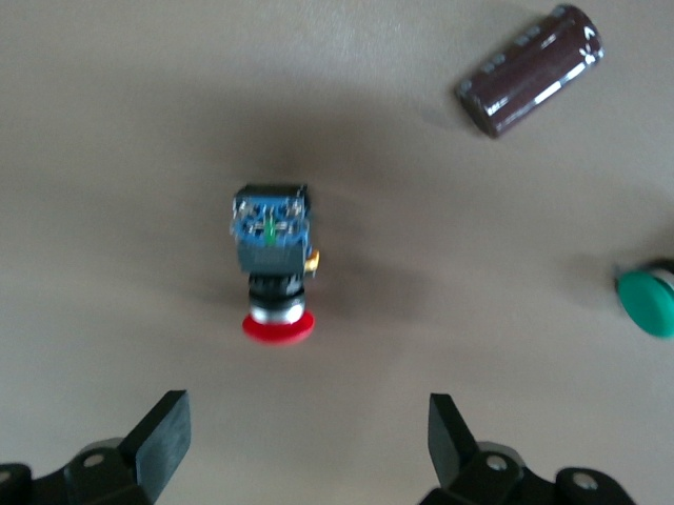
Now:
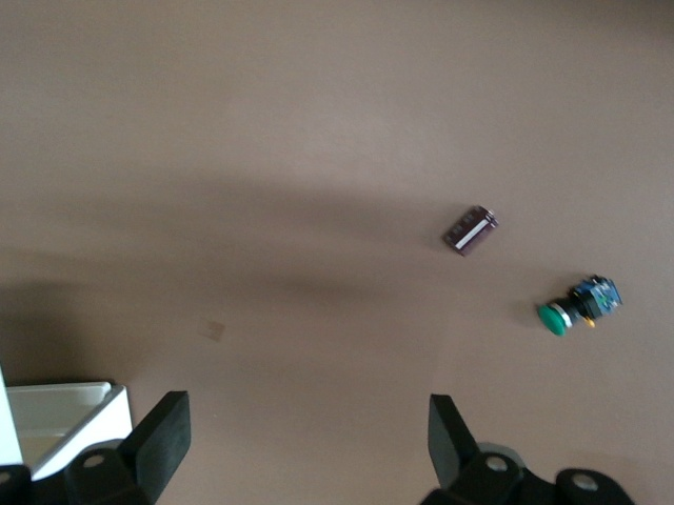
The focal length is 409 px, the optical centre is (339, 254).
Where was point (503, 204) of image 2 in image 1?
[616, 19]
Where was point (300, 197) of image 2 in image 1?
out of view
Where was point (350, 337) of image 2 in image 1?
[229, 287]
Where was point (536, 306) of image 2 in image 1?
[616, 271]
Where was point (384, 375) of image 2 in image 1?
[295, 363]
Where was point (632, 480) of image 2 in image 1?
out of view
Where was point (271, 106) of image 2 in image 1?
out of view
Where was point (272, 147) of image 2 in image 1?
out of view
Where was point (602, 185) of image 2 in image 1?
out of view
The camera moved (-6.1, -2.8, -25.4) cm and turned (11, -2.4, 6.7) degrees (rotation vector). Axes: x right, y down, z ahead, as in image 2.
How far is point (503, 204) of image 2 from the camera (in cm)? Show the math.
In image 1: (616, 19)
Lens distortion: small
Corrected for the turn = (616, 19) rotated by (-11, 2.4, -6.7) degrees = (591, 81)
Parallax in y = 81 - 204 = -123 px
Pixels from centre = 81 - 254 = -173 px
Depth = (focal length * move down - pixels from centre * move ahead) / parallax = (409 * (-2.8) - (-173) * (-25.4)) / (-123) = (-1145.2 - 4394.2) / (-123) = -5539.4 / (-123) = 45.0 cm
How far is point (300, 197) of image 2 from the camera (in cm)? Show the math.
In image 1: out of view, so can't triangulate
Depth ~ 44.8 cm
